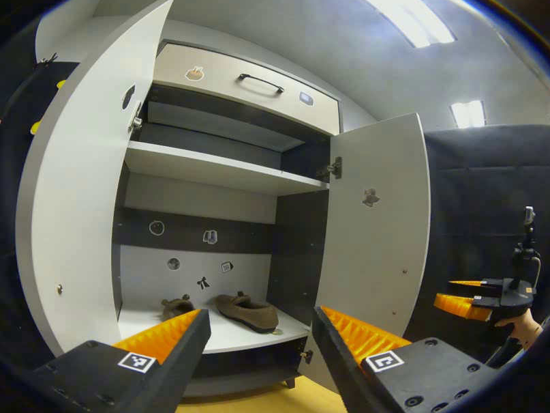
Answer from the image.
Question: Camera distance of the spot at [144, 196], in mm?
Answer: 543mm

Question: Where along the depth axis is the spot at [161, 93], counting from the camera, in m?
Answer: 0.382m

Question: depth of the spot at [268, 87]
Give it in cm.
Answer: 46.8cm

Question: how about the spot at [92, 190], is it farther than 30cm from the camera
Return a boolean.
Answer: false

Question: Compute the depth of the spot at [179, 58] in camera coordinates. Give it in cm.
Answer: 35.9cm

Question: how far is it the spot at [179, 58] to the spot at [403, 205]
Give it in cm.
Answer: 59.4cm

